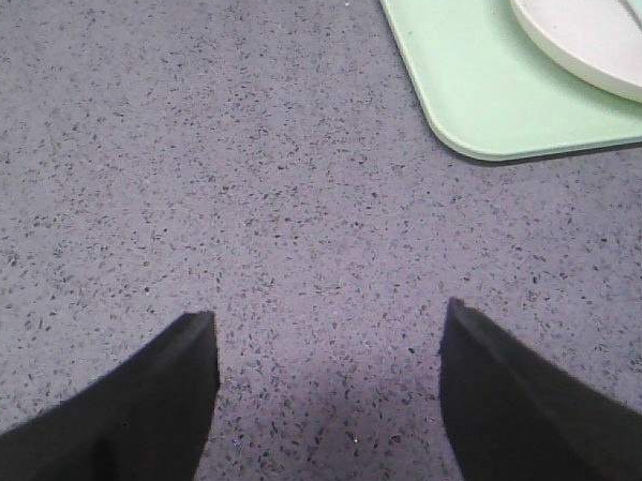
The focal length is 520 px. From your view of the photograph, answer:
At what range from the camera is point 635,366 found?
0.234 metres

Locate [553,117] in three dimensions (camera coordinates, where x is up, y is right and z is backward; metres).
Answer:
(0.073, 0.138, -0.308)

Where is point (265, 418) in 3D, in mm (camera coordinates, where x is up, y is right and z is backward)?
(-72, -23, -218)

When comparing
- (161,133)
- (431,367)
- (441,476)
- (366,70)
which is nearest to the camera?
(441,476)

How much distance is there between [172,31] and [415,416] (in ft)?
0.902

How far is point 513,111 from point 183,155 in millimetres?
193

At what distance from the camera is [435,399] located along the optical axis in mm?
223

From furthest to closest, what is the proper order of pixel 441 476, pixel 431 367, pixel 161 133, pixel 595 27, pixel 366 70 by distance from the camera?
pixel 595 27 > pixel 366 70 > pixel 161 133 > pixel 431 367 > pixel 441 476

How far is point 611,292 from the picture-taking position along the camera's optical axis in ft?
0.826

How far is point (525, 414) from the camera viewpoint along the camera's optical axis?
0.081 metres

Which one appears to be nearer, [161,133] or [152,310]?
[152,310]

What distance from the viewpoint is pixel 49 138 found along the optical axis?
290 millimetres

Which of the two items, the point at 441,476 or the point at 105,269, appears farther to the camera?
the point at 105,269

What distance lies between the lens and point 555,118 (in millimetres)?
308

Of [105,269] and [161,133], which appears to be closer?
[105,269]

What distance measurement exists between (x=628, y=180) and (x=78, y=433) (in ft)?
0.985

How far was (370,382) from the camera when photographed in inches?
8.92

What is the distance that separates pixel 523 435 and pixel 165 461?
0.057 meters

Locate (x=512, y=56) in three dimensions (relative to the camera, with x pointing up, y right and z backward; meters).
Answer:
(0.119, 0.124, -0.335)

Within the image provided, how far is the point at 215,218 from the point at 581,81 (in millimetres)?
239

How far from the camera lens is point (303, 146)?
29.3 cm

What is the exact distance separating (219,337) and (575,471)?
0.183 metres

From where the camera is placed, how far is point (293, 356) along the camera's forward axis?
0.232 m
